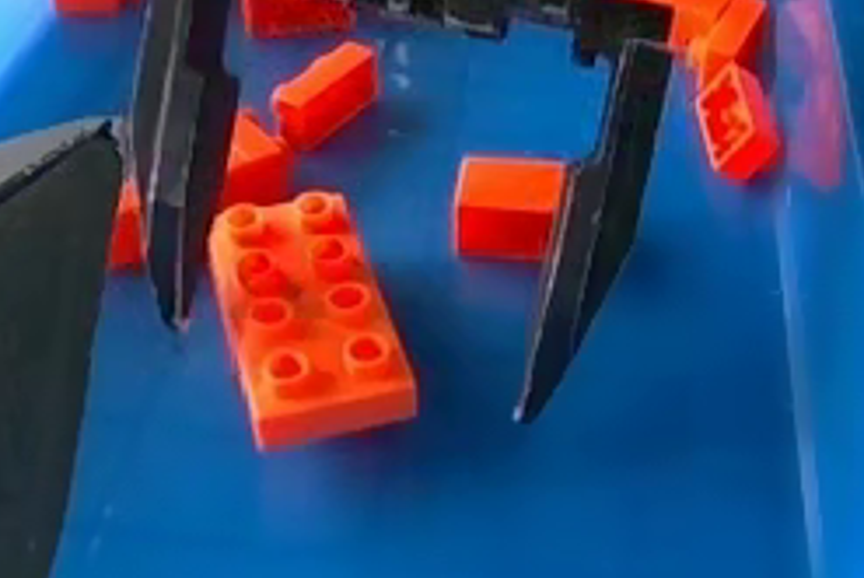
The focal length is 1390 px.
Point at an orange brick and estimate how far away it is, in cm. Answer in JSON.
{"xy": [302, 324], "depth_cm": 26.5}
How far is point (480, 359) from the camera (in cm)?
28.3
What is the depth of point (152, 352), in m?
0.284
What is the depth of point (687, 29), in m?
0.372
